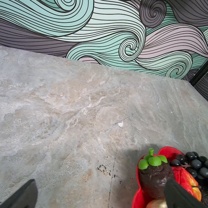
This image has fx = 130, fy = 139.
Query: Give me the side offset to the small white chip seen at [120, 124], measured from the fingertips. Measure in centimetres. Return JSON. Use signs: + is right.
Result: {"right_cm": 6.2}
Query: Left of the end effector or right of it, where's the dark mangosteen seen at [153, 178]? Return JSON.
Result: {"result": "right"}
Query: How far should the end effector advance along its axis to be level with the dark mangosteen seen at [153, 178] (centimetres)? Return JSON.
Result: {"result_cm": 8.3}
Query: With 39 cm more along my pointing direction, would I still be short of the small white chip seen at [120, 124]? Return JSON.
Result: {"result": false}
